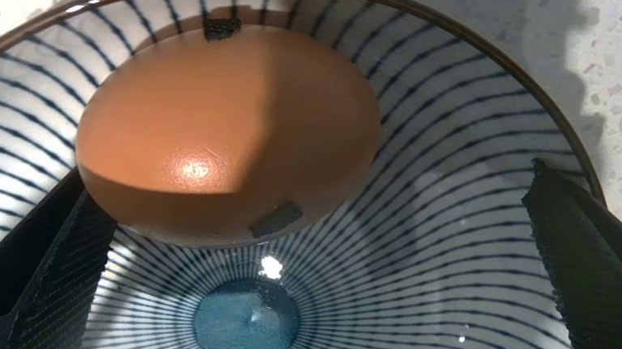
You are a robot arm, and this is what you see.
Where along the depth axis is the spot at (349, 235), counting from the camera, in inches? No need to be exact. It's 6 inches away.
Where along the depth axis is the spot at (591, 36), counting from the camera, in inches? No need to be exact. It's 6 inches away.
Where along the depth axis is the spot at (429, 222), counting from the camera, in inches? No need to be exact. It's 6 inches away.
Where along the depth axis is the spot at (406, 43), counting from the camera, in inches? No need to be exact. It's 5 inches away.
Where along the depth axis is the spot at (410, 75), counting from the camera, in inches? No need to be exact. It's 5 inches away.
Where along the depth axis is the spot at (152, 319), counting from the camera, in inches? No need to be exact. It's 6 inches away.
